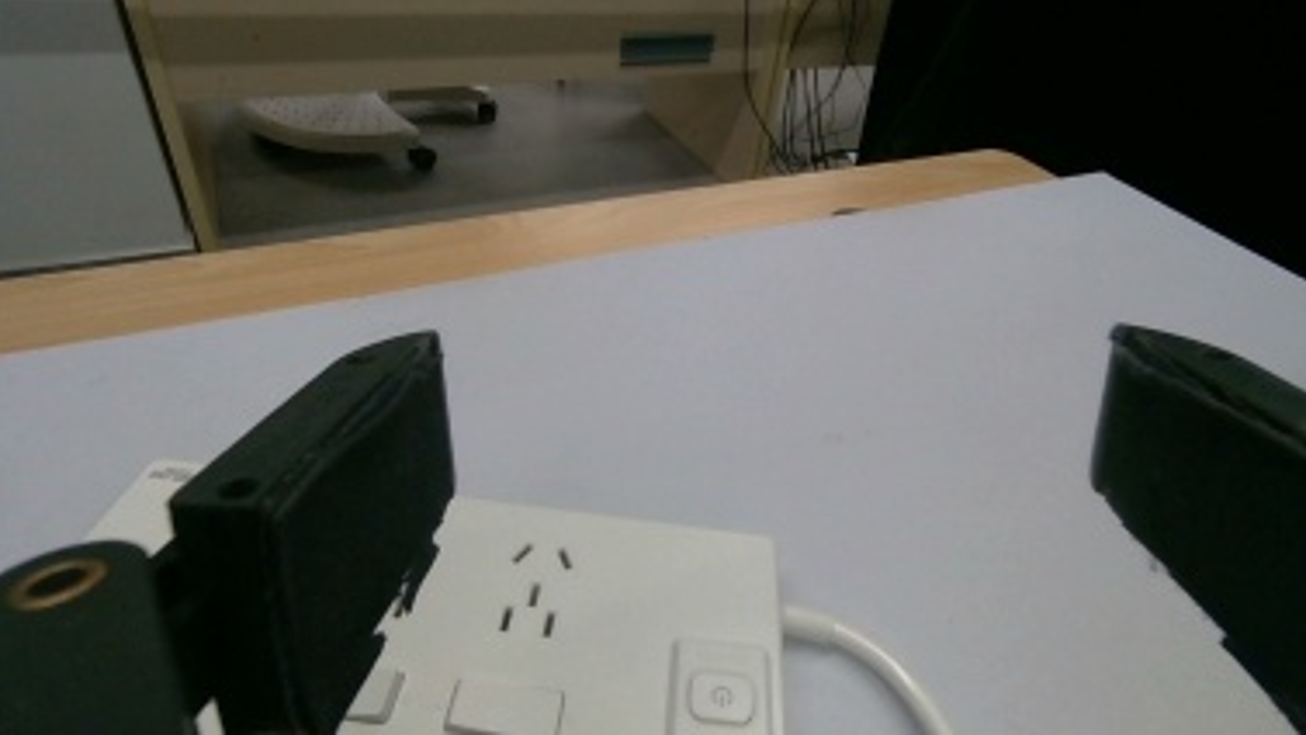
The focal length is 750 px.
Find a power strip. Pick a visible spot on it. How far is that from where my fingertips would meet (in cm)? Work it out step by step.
Where the fingertips would meet: pixel (754, 369), depth ≈ 11.4 cm
Power strip: pixel (590, 625), depth ≈ 22.4 cm
Ahead = object depth - fingertip depth = 22.4 - 11.4 = 11.0 cm
Right of the fingertips ≈ -3.9 cm
Down from the fingertips ≈ 8.4 cm
Distance = √(ahead² + right² + down²) = √(11.0² + (-3.9)² + 8.4²) = 14.4 cm
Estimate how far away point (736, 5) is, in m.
1.520
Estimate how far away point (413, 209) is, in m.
1.595
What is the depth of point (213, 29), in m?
1.161
